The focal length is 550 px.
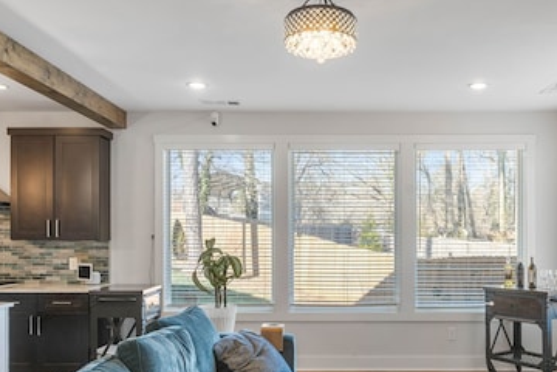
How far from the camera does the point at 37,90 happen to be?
13.9ft

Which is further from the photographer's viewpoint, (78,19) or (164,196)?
(164,196)

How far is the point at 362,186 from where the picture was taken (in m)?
5.50

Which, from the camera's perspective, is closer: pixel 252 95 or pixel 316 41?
pixel 316 41

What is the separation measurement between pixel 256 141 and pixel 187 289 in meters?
1.63

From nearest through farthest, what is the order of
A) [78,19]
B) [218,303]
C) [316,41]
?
[316,41] < [78,19] < [218,303]

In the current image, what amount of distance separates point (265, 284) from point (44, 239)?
2.15 metres

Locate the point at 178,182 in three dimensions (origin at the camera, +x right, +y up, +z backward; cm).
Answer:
(-99, 3, -571)

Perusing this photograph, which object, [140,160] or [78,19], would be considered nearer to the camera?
[78,19]

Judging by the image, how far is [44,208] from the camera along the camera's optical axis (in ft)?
18.1

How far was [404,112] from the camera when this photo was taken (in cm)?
547

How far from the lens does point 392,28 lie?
3.31 metres

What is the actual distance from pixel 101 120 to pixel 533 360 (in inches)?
184

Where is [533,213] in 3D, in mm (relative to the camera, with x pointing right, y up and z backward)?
(2536, -267, -5276)

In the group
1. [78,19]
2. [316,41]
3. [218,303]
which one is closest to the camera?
[316,41]

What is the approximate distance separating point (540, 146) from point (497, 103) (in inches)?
28.5

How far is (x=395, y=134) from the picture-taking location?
5489mm

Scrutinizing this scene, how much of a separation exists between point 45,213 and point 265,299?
224cm

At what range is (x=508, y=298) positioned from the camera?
471 centimetres

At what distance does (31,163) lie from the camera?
554 centimetres

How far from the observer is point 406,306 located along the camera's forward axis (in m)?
5.33

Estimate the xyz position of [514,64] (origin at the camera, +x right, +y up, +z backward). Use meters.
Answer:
(1.70, 0.87, -3.91)

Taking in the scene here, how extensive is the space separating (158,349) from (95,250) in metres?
3.54
